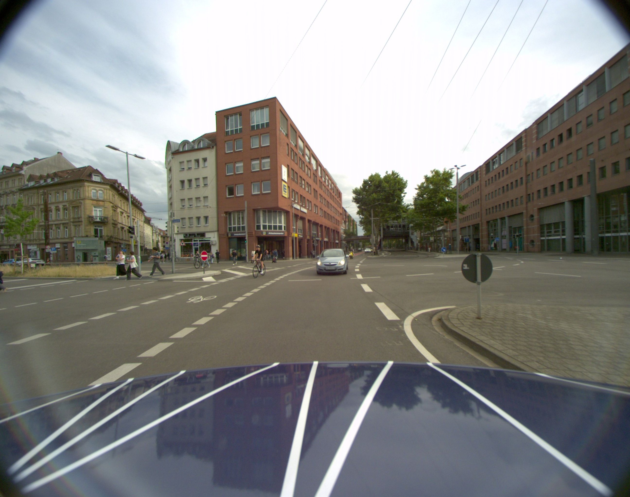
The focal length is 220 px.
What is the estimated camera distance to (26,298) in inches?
369

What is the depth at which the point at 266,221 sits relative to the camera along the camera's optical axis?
31.8m

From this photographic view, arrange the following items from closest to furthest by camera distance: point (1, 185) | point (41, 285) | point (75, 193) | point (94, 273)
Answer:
point (41, 285)
point (94, 273)
point (75, 193)
point (1, 185)

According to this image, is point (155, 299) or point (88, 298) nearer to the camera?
point (155, 299)

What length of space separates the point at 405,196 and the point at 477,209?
95.7ft

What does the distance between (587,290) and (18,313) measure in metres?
18.5

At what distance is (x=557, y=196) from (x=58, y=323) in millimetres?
46762

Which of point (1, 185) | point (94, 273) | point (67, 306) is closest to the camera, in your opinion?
point (67, 306)

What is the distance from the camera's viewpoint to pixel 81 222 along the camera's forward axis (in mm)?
40971

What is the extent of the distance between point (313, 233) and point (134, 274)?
34.4 meters

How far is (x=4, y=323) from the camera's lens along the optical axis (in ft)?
19.3

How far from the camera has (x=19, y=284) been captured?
45.4ft

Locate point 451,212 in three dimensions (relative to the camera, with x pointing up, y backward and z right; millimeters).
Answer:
(7763, -44845, 27487)

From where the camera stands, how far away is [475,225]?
56213mm

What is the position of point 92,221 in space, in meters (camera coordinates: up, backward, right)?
(5.50, -40.69, -41.07)

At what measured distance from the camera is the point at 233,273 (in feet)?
51.3

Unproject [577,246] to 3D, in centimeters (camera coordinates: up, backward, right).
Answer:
(51, -2833, 3343)

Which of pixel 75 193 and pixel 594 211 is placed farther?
pixel 75 193

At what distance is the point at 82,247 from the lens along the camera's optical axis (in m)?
36.4

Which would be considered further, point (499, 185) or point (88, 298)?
point (499, 185)

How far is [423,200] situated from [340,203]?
34397 millimetres

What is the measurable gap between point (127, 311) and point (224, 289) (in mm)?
3482

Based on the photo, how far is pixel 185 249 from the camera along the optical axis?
35.9m
